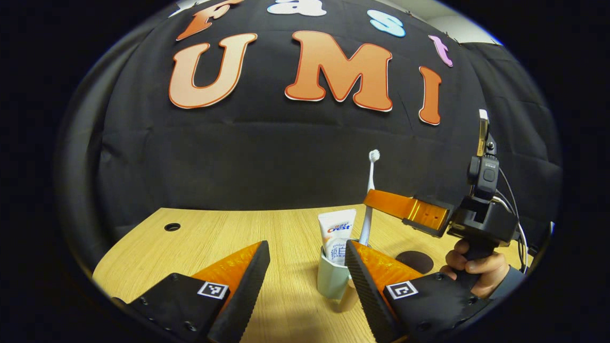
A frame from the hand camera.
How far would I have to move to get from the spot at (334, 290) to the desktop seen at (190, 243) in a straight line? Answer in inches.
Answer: 14.6 in
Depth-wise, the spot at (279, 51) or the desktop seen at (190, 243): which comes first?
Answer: the desktop seen at (190, 243)
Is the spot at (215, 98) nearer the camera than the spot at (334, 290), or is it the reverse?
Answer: the spot at (334, 290)
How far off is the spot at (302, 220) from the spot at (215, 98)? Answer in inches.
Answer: 20.2 in
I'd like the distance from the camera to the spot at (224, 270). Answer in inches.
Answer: 3.4 in
